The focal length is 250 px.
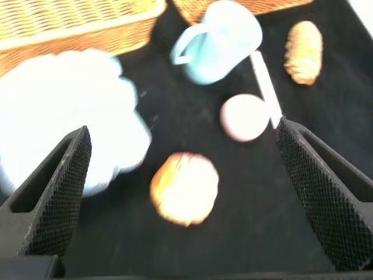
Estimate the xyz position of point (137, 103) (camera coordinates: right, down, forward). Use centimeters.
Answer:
(-6.5, -4.7, 32.6)

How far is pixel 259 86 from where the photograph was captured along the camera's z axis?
17.11 inches

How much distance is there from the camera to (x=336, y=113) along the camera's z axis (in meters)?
0.51

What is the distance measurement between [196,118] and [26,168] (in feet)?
0.75

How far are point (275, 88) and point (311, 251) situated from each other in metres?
0.27

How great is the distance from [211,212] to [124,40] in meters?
0.24

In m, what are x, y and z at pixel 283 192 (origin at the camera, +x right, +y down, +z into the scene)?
(0.140, 0.077, 0.381)

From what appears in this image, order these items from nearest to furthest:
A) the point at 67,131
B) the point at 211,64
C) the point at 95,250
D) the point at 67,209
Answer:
the point at 67,209, the point at 67,131, the point at 95,250, the point at 211,64

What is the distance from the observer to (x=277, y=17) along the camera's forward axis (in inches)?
21.64

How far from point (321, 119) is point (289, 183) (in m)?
0.17

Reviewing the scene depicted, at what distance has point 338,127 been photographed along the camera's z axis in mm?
501

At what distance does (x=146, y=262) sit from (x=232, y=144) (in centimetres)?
19.5

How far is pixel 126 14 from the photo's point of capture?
1.172 feet

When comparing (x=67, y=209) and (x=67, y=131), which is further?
(x=67, y=131)

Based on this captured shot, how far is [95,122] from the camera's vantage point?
19.8cm

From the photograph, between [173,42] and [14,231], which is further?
[173,42]

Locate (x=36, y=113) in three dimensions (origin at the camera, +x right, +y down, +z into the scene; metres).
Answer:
(-0.115, -0.021, 0.182)

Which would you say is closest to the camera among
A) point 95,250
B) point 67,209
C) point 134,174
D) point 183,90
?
point 67,209

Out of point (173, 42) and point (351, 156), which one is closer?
point (173, 42)

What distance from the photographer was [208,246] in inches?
11.84

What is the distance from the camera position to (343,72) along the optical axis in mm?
579

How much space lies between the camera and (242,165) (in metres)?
0.37

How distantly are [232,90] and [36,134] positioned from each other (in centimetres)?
30.4
